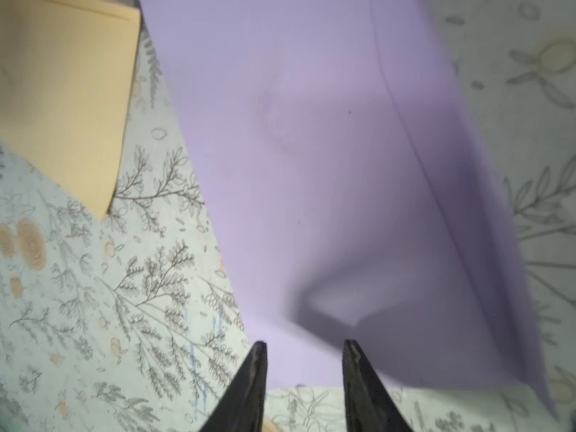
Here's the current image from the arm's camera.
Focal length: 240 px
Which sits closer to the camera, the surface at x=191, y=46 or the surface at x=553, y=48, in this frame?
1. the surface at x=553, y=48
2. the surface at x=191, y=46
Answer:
1
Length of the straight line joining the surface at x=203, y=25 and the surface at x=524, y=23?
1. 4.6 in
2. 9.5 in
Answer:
1
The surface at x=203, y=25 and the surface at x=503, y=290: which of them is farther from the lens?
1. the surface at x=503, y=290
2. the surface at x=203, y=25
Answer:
2
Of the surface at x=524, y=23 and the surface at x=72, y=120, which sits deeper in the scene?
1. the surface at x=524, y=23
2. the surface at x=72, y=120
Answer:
2
